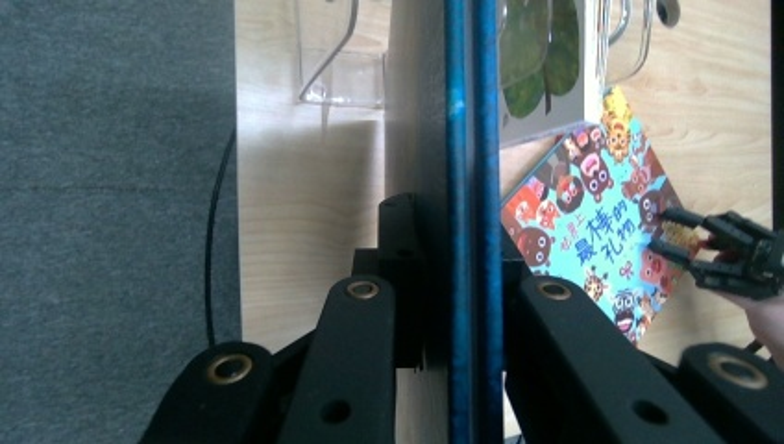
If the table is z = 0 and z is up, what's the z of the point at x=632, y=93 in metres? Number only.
0.000
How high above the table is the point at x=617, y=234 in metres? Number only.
0.022
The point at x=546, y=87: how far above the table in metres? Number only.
0.099
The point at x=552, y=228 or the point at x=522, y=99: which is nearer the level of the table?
point at x=552, y=228
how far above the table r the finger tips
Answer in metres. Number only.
0.249
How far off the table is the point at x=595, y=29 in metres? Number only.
0.134
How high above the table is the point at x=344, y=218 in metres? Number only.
0.000
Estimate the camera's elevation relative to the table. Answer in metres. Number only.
0.347
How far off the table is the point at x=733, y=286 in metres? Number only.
0.095
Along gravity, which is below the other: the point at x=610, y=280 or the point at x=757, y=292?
point at x=610, y=280
